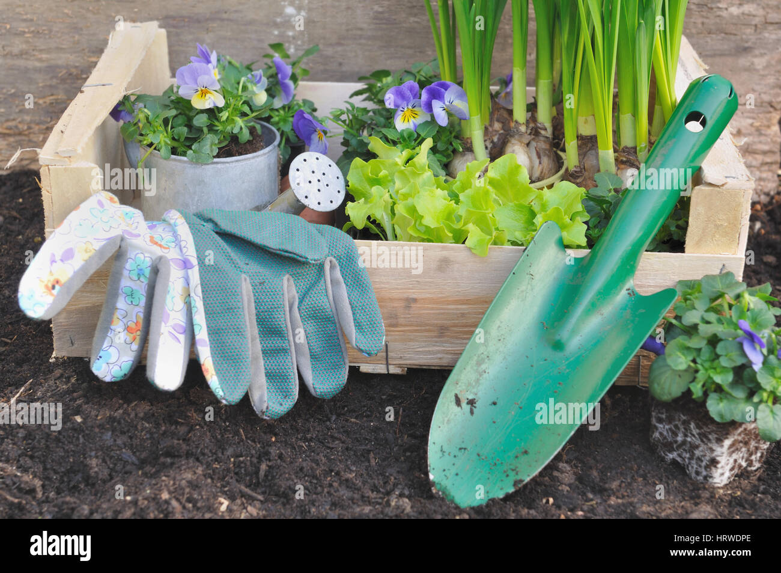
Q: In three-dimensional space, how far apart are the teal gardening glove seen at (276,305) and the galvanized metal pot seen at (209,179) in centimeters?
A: 13.5 centimetres
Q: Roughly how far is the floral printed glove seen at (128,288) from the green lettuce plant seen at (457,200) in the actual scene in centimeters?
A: 22.4 centimetres
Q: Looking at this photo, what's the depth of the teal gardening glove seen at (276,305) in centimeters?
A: 65.2 centimetres
